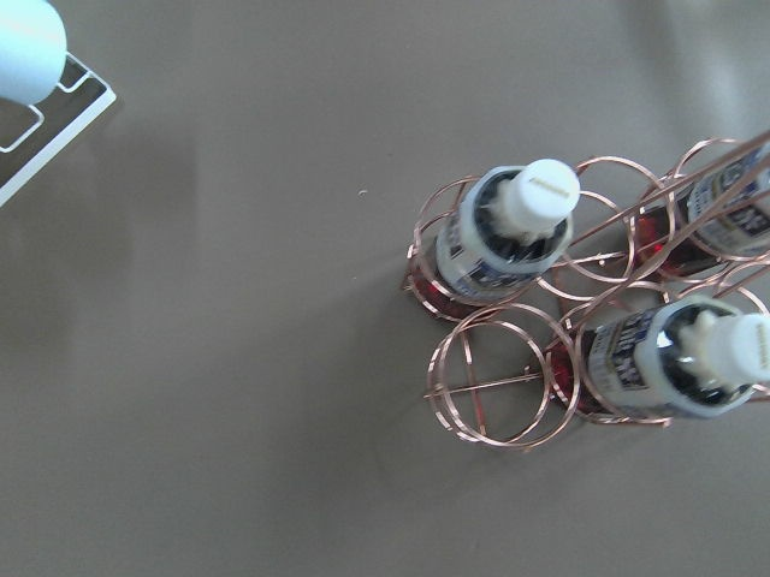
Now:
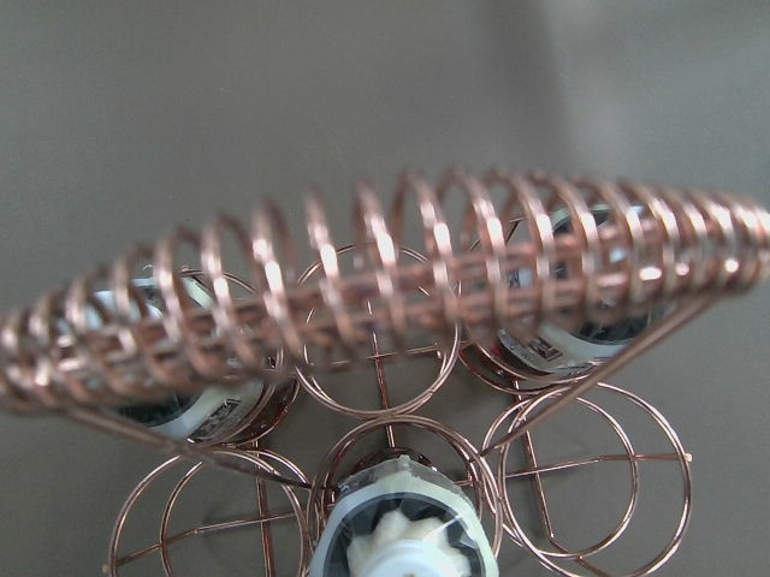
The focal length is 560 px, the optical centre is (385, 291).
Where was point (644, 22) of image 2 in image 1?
out of view
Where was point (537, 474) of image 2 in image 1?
hidden
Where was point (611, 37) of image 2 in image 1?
out of view
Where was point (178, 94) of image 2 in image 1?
[401, 32]
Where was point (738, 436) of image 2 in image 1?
out of view
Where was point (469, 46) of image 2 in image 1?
out of view
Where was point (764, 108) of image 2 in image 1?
out of view
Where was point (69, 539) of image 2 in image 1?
[370, 378]
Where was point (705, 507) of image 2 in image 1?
out of view
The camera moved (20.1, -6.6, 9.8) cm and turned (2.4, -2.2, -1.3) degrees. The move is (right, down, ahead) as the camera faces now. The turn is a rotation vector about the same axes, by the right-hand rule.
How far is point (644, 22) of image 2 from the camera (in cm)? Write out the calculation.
Same point in image 1: out of view, so can't triangulate
Depth by eye ≈ 45.0 cm
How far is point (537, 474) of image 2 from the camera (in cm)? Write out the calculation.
Same point in image 1: hidden, so can't triangulate
Depth by eye ≈ 35.6 cm
